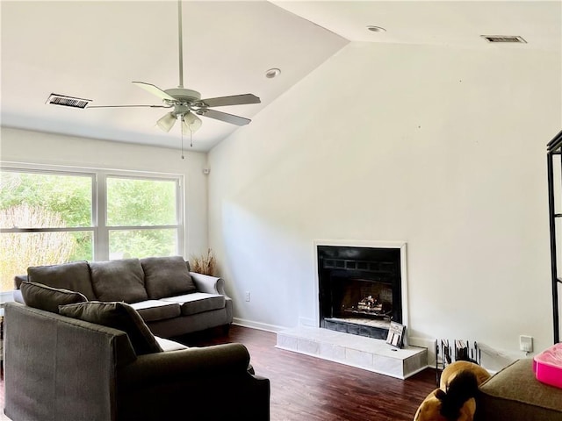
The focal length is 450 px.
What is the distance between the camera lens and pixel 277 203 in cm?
548

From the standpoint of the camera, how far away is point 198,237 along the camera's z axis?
6352 mm

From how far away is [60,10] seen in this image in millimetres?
3316

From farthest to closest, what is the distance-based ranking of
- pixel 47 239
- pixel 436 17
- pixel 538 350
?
pixel 47 239 → pixel 538 350 → pixel 436 17

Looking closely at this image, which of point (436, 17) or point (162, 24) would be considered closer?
point (436, 17)

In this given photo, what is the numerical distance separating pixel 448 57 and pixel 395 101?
2.02 feet

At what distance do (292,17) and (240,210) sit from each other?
8.82 ft

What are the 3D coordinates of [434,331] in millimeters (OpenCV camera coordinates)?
(1438, 1133, 4180)

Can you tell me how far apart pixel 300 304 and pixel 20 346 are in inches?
120

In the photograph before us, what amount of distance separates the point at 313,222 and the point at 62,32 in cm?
306

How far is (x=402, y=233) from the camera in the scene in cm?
439

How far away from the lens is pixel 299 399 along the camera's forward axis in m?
3.39

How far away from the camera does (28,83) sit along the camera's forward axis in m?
3.99

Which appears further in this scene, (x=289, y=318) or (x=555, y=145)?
(x=289, y=318)

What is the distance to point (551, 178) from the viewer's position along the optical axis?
3109 millimetres

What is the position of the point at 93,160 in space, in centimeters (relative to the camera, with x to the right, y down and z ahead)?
(-224, -59, 531)

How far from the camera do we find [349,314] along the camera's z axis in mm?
4957

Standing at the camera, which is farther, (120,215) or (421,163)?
(120,215)

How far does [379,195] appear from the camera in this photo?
4.55m

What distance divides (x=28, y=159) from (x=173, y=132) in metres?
1.68

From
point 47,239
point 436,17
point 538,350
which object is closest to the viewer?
point 436,17

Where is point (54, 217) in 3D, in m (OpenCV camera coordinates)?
(-2.58, 0.08, 5.08)

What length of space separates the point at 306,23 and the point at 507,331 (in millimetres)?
3235
